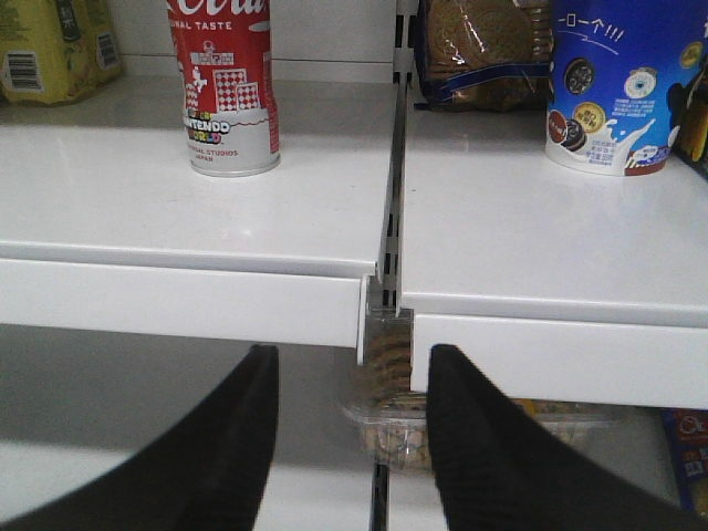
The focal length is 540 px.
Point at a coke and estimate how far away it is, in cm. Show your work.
Location: (225, 94)
Endpoints: (183, 90), (271, 83)
Size in the image = sqrt((271 - 183)^2 + (90 - 83)^2) = 88 px
Actual size ≈ 4.6 cm
Depth = focal length * actual size / size in the image = 540 * 4.6 / 88 = 28.2 cm
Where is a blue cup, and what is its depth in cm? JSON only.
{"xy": [613, 90], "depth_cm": 28.0}
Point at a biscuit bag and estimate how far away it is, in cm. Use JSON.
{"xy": [482, 50], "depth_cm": 39.5}
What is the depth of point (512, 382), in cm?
19.5
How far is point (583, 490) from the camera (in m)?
0.07
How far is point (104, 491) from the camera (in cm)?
6.5
